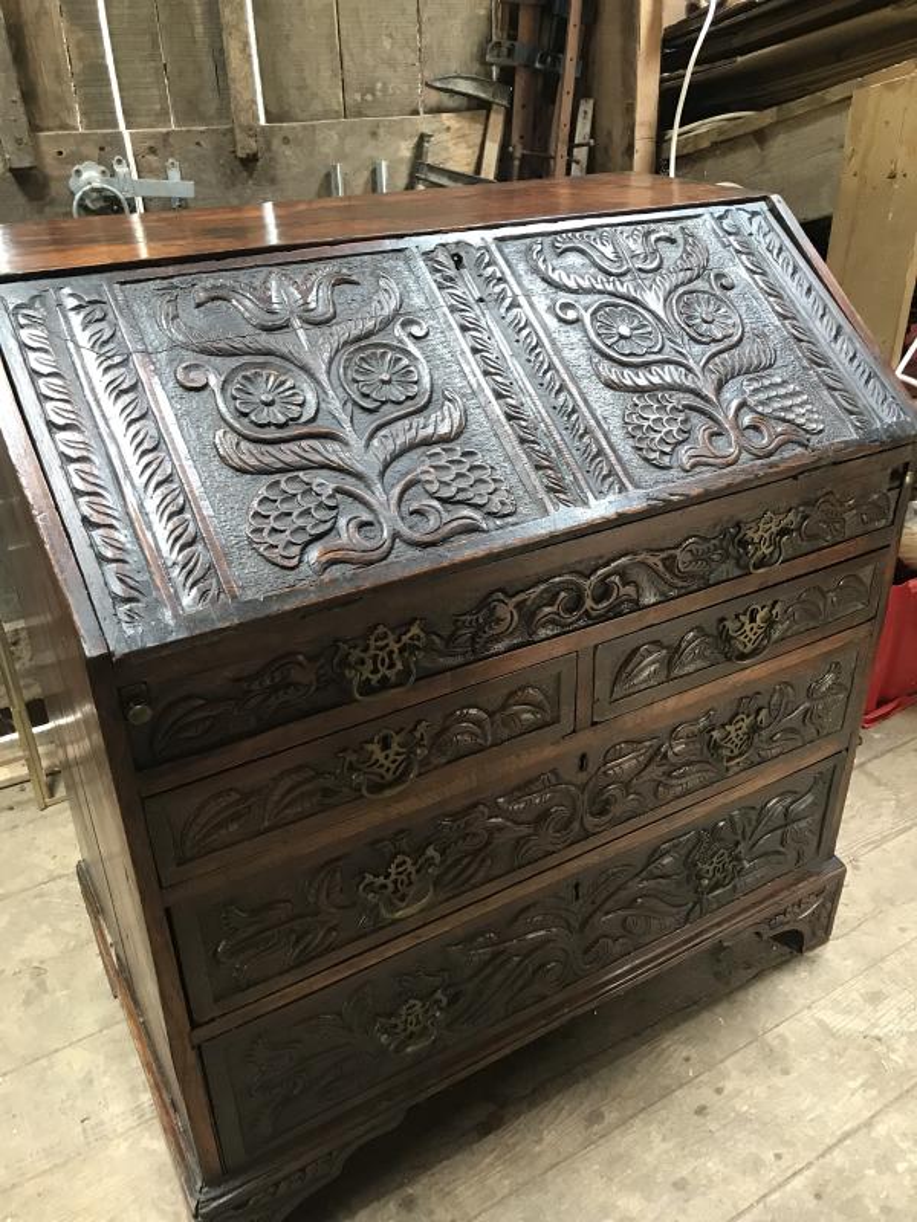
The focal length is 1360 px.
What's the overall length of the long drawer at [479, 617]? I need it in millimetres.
830 mm.
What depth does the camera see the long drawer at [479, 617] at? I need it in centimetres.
140.8 cm.
